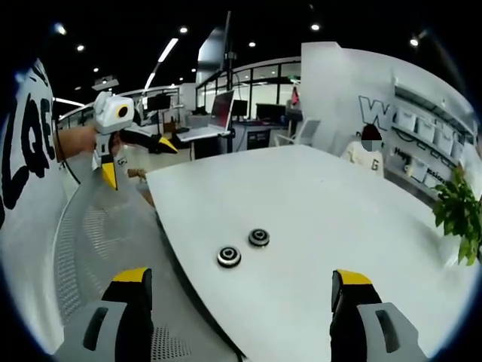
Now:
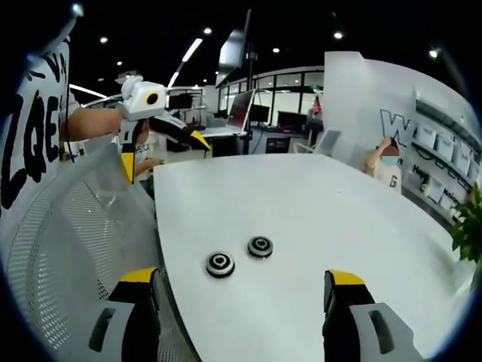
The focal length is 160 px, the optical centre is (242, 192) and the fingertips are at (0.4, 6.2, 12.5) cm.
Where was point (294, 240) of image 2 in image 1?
[286, 229]
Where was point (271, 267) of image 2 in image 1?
[271, 254]
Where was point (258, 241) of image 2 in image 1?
[257, 233]
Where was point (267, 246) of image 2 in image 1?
[265, 236]
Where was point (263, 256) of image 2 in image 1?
[262, 244]
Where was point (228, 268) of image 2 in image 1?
[236, 259]
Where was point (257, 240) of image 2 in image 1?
[256, 232]
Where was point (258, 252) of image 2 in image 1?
[258, 242]
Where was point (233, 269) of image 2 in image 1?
[240, 259]
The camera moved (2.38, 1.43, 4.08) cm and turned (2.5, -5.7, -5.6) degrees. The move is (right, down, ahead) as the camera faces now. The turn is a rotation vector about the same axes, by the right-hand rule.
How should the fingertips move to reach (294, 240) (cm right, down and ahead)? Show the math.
In image 1: (286, 229)
Lens distortion: small
With the camera's turn undone = (286, 229) rotated by (-2.5, 5.7, 5.6) degrees = (300, 243)
Disparity in x = 300 - 294 = 6 px, too small to triangulate
Estimated depth: about 29.7 cm
Right of the camera: about 10.2 cm
Down from the camera: about 9.6 cm
From the fingertips = (right, down, depth) - fingertips = (10.2, 9.6, 29.7) - (0.4, 6.2, 12.5) = (9.8, 3.4, 17.2) cm
Would closing now pinch that exact spot? no
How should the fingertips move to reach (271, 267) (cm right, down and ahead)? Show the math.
In image 1: (271, 254)
Lens distortion: too large to triangulate
Estimated depth: about 23.7 cm
Right of the camera: about 4.7 cm
Down from the camera: about 12.3 cm
From the fingertips = (right, down, depth) - fingertips = (4.7, 12.3, 23.7) - (0.4, 6.2, 12.5) = (4.3, 6.1, 11.2) cm
Would closing now pinch that exact spot? no
